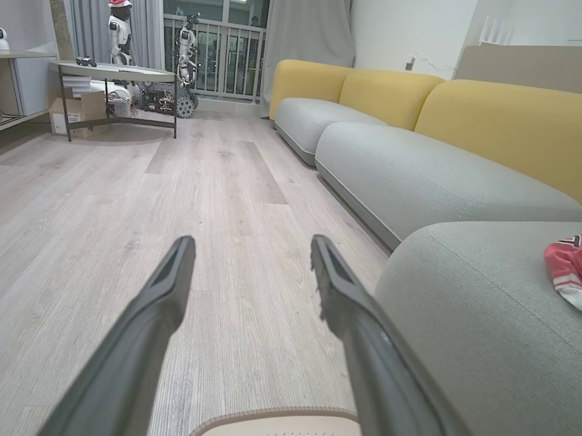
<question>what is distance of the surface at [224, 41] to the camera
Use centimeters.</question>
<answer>It's 337.1 cm away.</answer>
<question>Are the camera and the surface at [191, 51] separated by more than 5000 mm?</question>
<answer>no</answer>
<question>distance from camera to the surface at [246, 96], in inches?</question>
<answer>The depth is 144.8 in.</answer>
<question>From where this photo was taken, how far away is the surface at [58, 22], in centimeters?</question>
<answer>The camera is 193.8 cm from the surface at [58, 22].</answer>
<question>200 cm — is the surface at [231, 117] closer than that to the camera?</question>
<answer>no</answer>
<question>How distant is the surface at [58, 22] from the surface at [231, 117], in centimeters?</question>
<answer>169.0 cm</answer>
